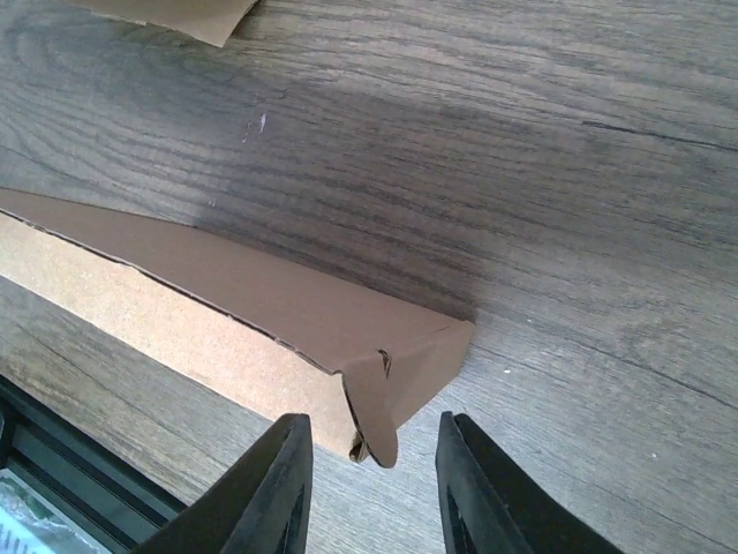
1. wrist cam: the box seen at column 283, row 337 above or below the jaws' center line, how far
Up by 9 millimetres.
2. For the box seen at column 283, row 337, what's the left/right correction for the gripper?
Left by 23 millimetres.
3. How far ahead, along the approach direction, is the box seen at column 283, row 337 from the gripper fingers?
~25 millimetres.
